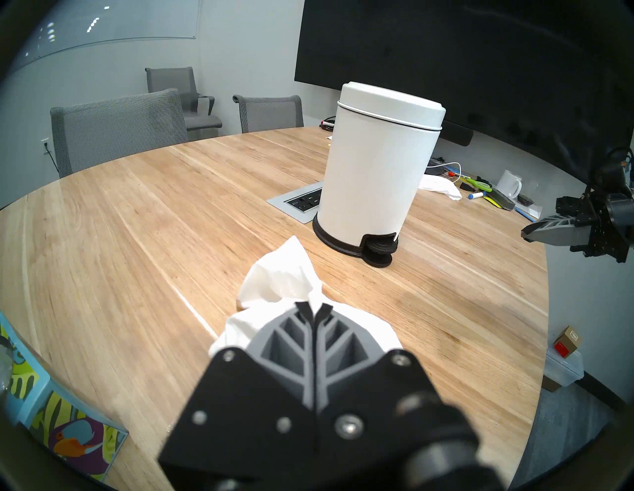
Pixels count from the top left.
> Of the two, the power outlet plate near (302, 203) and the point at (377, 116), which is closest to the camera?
The point at (377, 116)
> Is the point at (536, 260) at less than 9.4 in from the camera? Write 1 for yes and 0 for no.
0
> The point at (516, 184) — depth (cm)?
Around 86.1 cm
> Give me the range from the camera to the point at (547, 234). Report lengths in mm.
Around 231 mm
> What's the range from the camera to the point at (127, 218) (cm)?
Around 41.9 cm
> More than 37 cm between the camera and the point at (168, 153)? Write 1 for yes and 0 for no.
1
